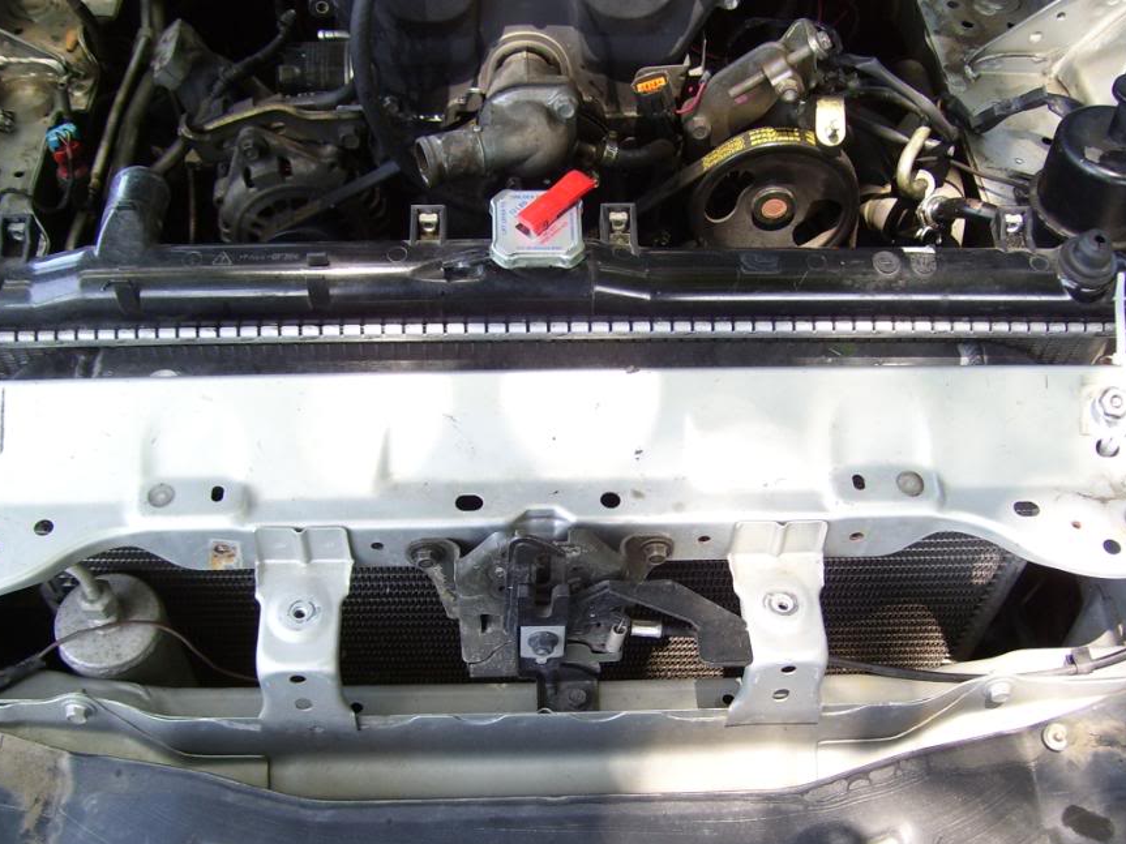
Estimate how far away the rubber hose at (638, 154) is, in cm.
96.5
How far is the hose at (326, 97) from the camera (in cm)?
105.0
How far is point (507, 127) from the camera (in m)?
0.915
